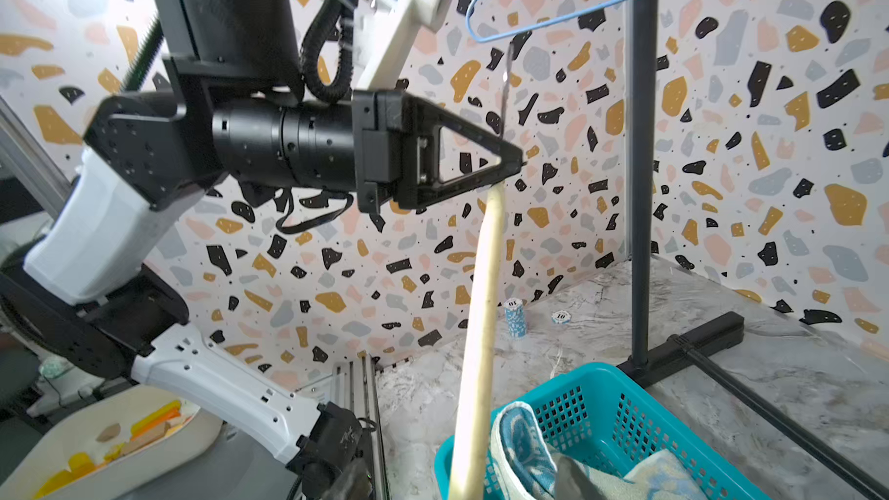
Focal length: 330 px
measured depth of the teal basket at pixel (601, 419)	45.5 centimetres
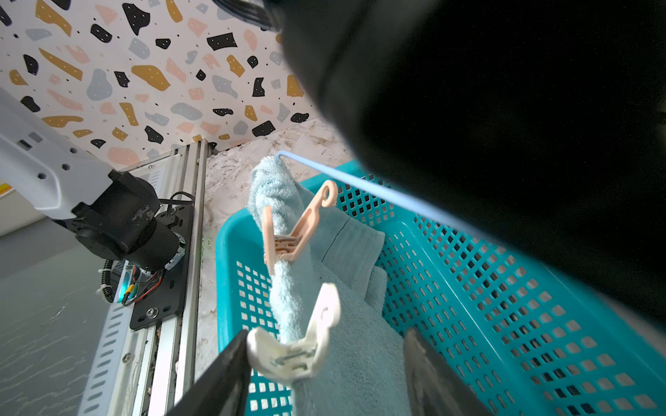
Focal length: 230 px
measured depth of the teal basket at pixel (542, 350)	19.0 centimetres
